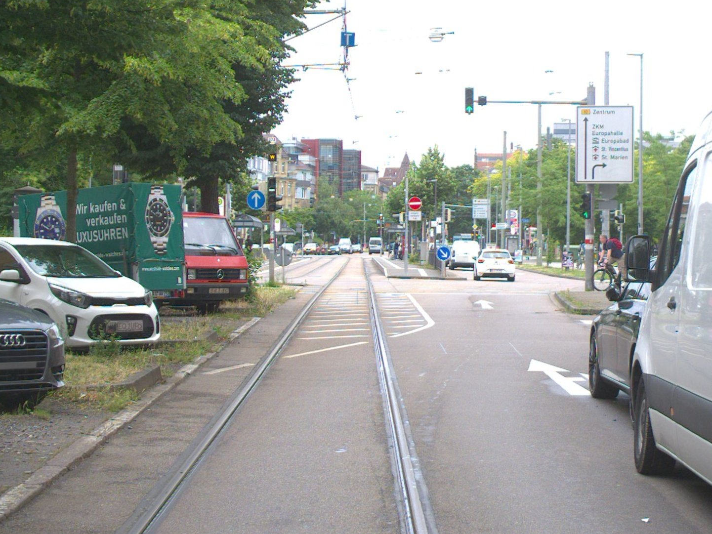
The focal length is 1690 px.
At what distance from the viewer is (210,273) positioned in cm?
3098

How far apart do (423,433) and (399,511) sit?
397cm

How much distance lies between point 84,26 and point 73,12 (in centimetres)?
140

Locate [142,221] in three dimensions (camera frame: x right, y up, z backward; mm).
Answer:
(-3553, 755, -28284)

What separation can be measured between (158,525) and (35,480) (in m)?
1.61

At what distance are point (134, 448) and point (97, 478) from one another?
1.54 meters

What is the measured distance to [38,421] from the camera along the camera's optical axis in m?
13.4

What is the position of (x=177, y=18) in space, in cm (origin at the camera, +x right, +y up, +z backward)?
(-197, 273, -1875)

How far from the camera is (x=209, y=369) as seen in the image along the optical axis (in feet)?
64.3

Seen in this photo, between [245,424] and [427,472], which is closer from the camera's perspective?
[427,472]

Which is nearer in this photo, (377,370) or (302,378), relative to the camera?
(302,378)

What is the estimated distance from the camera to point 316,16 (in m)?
37.8

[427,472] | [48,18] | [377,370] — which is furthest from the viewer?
[377,370]

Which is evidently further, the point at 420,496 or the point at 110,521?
the point at 420,496

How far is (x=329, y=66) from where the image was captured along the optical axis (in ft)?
135

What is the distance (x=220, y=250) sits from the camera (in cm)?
3122

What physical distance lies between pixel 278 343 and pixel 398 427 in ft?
36.2

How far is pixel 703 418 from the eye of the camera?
9.20 m

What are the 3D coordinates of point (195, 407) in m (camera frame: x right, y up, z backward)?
(-1.45, -1.26, -15.38)

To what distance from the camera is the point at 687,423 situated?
383 inches

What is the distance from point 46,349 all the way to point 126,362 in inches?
161

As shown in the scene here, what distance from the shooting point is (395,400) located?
1629 centimetres

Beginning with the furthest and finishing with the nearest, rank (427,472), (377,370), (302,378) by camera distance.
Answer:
(377,370)
(302,378)
(427,472)
